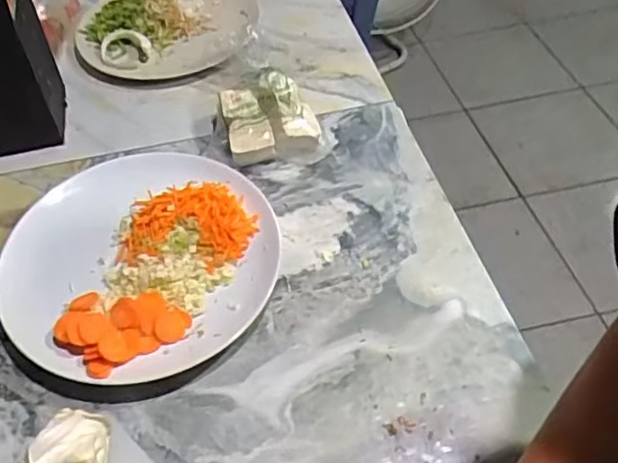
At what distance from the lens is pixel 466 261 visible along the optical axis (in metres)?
0.610

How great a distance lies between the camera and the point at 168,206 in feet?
2.016

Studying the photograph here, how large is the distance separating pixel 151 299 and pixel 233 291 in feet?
0.245

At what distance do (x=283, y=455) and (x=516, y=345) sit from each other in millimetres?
219

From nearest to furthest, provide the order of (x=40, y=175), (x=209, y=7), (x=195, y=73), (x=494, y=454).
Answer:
(x=494, y=454) → (x=40, y=175) → (x=195, y=73) → (x=209, y=7)

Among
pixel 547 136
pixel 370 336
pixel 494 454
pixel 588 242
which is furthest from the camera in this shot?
pixel 547 136

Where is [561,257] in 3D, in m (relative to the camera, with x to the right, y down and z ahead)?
(0.608, 0.062, 1.596)

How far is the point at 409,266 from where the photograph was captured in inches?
23.90

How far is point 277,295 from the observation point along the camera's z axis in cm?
58.4

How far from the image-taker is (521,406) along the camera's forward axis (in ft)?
1.716

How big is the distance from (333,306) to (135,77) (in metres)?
0.408

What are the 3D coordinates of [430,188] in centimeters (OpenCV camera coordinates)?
(12.4, -4.4, 66.4)

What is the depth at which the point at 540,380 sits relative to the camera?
535mm

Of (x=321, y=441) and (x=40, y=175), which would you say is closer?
(x=321, y=441)

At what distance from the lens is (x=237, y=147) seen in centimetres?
67.1

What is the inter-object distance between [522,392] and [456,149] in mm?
1464

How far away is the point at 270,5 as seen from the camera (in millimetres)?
869

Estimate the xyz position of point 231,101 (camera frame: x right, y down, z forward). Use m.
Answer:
(-0.086, -0.144, 0.687)

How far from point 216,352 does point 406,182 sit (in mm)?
278

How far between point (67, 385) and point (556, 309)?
1288 mm

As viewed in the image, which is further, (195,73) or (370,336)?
(195,73)

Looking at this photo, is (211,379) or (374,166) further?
(374,166)

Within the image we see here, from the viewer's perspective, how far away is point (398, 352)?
1.813 ft
